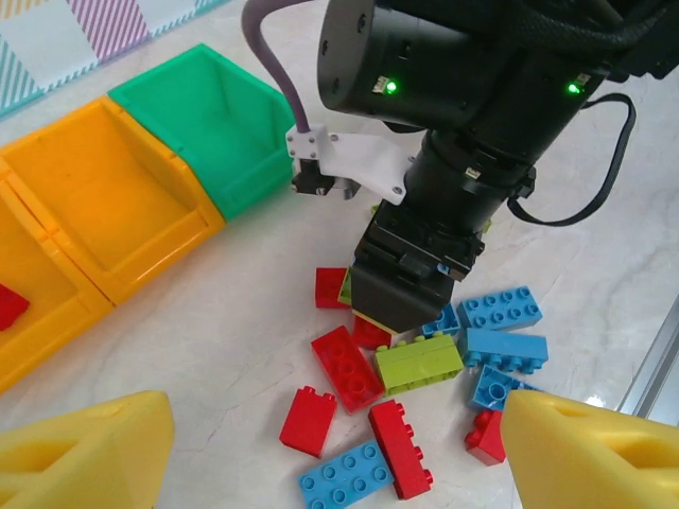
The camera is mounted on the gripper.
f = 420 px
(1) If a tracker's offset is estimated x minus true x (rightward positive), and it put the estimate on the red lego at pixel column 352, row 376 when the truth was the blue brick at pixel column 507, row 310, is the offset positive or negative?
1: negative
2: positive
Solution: 1
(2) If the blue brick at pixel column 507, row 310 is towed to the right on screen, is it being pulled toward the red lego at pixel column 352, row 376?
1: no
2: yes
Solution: 1
